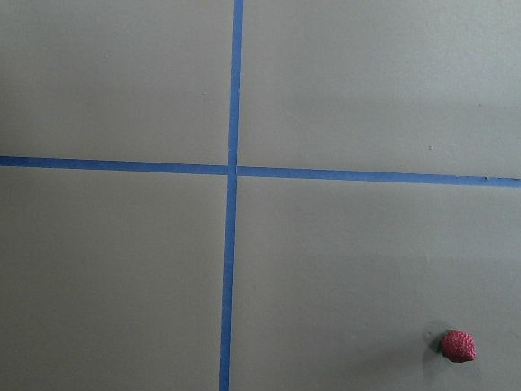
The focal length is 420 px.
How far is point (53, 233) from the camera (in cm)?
42.2
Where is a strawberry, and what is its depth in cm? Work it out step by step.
Pixel: (458, 343)
Edges: (457, 330), (457, 362)
Size in the image = 362 - 330 = 32 px
Real size ≈ 3.0 cm
Depth = focal length · real size / size in the image = 420 · 3.0 / 32 = 39.4 cm
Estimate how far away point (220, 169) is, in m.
0.430
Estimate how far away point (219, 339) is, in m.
0.420
